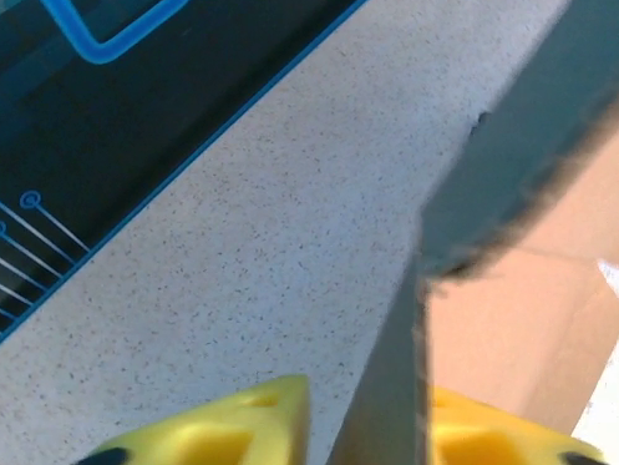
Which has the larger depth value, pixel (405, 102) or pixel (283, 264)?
pixel (405, 102)
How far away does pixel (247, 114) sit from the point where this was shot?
57.1 centimeters
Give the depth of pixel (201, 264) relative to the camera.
48.1 centimeters
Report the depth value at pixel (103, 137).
46.6 centimeters
